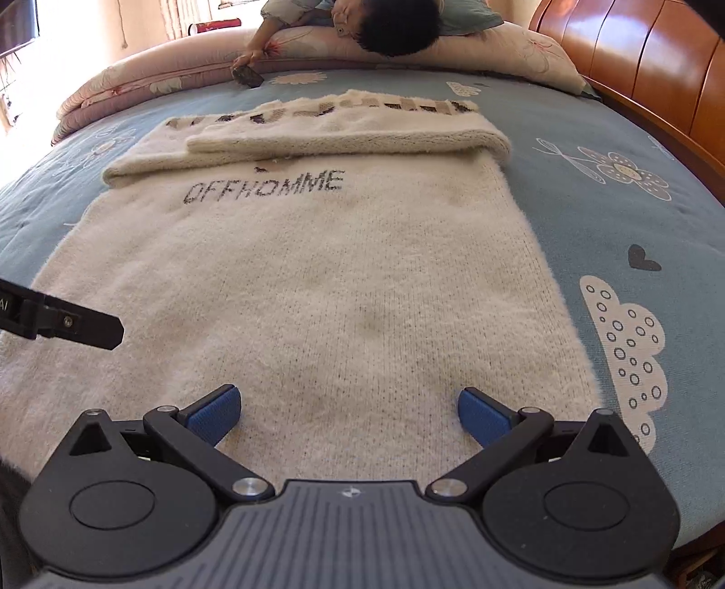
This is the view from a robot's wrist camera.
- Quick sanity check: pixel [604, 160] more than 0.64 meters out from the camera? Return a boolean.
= false
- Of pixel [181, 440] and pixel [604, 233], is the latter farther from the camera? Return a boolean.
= true
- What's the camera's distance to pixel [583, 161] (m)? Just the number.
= 0.343
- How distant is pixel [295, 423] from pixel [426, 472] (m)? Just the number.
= 0.062
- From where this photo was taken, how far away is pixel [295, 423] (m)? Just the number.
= 0.146
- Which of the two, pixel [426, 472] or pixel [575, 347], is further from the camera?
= pixel [575, 347]
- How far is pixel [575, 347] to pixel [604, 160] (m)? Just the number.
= 0.406
